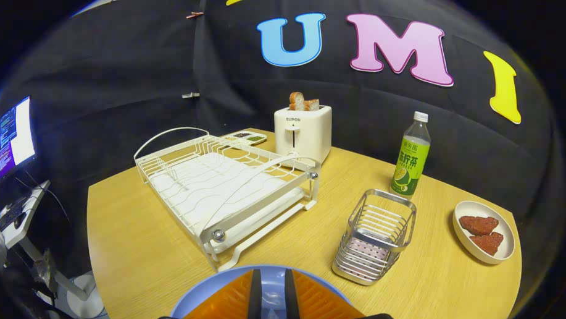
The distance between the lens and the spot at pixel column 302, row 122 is 18 inches.
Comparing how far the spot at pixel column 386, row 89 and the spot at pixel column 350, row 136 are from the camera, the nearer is the spot at pixel column 386, row 89.
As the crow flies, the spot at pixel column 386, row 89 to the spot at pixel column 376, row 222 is 20 inches.
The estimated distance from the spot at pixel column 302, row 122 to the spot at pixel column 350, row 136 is 12 inches.
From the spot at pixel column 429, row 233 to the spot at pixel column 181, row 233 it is 18 inches.
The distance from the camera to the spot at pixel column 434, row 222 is 12 inches.
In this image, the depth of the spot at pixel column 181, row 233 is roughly 12 inches.
